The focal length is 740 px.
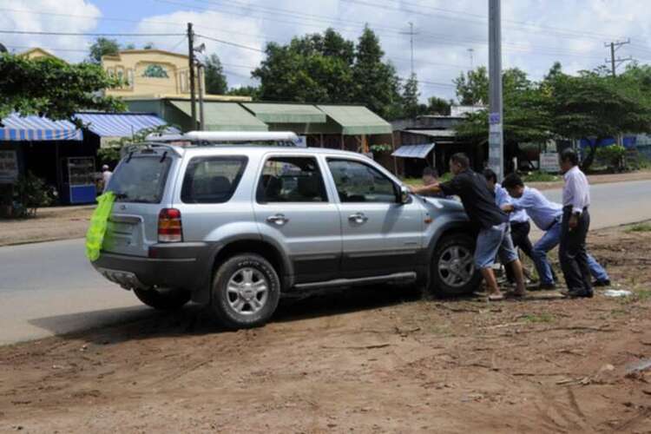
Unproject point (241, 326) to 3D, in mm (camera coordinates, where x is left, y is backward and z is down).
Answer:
(815, -7230, 1068)

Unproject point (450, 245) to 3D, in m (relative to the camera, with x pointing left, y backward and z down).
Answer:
(-1.43, -8.52, 0.32)

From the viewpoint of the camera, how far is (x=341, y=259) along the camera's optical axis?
780 cm

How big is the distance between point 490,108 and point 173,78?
43.2m

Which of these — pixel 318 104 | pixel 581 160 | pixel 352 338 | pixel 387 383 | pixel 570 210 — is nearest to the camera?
pixel 387 383

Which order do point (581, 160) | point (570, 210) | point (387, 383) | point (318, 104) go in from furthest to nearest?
point (581, 160) > point (318, 104) > point (570, 210) > point (387, 383)

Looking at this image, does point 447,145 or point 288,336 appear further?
point 447,145

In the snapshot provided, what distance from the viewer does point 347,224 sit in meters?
7.82

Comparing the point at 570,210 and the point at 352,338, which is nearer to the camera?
the point at 352,338

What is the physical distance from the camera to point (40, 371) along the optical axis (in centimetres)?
616

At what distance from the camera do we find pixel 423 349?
6293mm

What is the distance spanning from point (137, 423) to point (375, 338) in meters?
2.71

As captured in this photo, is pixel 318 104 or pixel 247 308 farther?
pixel 318 104

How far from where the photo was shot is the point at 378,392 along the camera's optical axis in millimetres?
5148

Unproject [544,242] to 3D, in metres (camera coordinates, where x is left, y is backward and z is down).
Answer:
(-2.64, -8.95, 0.31)

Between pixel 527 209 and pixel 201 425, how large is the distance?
5744 millimetres

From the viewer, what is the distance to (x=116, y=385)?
221 inches

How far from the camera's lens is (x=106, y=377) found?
5891 mm

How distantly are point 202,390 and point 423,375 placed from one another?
1.62 m

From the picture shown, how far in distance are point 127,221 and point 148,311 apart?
1.77m

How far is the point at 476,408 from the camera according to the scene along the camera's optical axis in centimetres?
477

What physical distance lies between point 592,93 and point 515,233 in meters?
37.2

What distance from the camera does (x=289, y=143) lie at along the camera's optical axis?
819 cm
